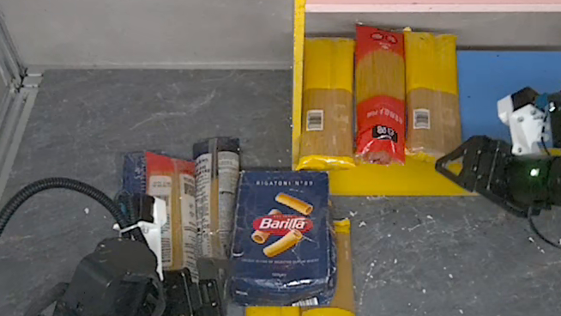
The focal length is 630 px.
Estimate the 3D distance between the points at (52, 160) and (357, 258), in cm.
55.5
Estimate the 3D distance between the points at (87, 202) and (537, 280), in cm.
68.9
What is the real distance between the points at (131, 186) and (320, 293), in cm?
35.8
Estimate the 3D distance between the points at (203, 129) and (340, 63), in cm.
29.5
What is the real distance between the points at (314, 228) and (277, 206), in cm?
7.0
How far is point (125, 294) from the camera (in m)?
0.534
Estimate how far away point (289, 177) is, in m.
0.980
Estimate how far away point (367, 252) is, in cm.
97.9
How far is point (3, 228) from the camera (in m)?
0.520
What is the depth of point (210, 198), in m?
1.004
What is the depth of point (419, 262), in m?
0.969
